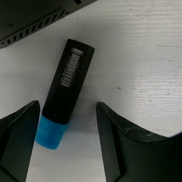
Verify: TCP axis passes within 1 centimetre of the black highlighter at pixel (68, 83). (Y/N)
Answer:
N
